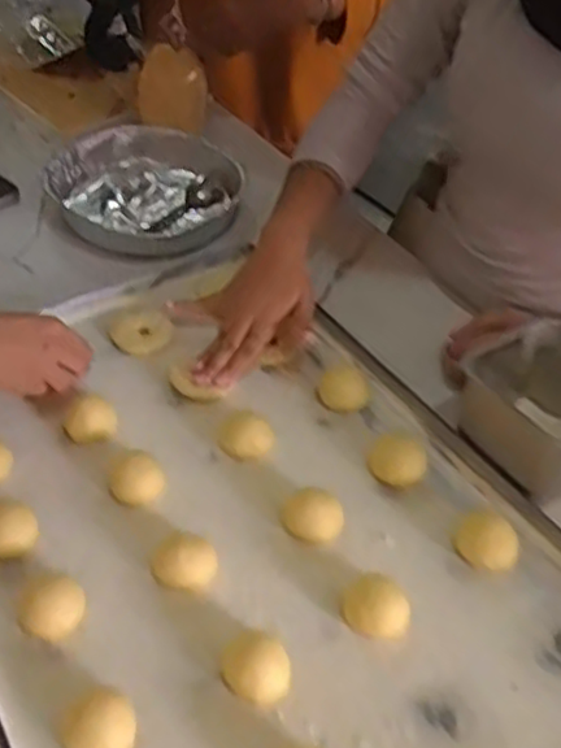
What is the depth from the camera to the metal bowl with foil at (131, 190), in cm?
91.3
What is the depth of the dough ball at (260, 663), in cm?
52.3
